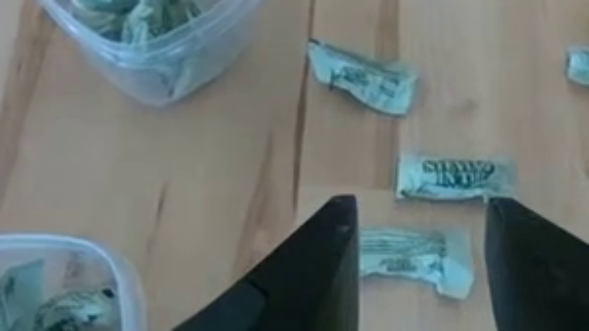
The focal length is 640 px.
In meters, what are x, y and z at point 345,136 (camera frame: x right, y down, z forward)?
(0.024, -0.014, 0.287)

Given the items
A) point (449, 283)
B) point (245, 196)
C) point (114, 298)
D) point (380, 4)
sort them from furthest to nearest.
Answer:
1. point (380, 4)
2. point (245, 196)
3. point (449, 283)
4. point (114, 298)

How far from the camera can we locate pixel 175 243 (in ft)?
0.870

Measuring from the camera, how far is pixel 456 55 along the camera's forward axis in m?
0.306

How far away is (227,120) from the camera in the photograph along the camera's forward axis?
28.9 centimetres

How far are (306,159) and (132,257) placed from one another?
8.1 centimetres

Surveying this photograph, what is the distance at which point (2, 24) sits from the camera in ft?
1.014

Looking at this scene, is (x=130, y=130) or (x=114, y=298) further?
(x=130, y=130)

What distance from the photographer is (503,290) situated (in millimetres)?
94

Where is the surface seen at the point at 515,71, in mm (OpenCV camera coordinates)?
(110, -47, 303)

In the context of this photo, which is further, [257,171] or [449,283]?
[257,171]

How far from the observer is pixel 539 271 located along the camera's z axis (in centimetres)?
7.9

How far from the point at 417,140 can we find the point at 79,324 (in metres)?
0.155

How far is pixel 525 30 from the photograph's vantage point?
0.314 metres

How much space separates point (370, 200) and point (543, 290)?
0.195 meters

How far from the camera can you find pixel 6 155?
11.06 inches

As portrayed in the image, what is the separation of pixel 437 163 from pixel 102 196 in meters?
0.140

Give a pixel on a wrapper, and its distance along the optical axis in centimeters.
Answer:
(409, 259), 25.4 centimeters
